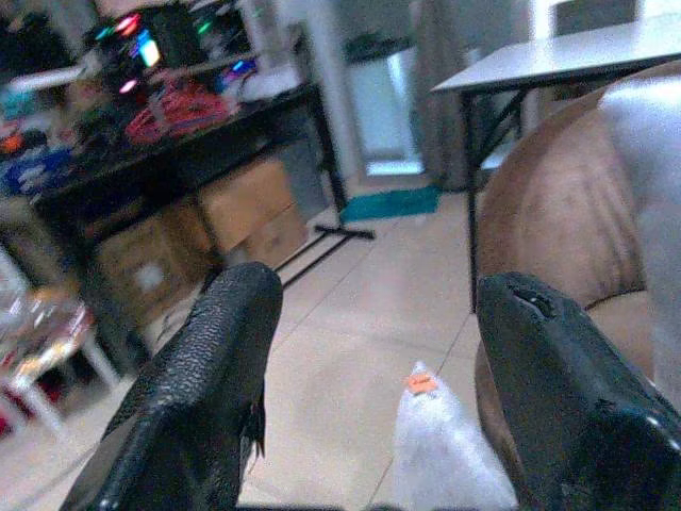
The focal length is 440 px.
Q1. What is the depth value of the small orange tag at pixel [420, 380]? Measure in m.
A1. ~0.707m

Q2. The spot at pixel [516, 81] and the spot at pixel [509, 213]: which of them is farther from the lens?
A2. The spot at pixel [516, 81]

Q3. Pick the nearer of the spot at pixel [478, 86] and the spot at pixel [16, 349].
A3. The spot at pixel [478, 86]

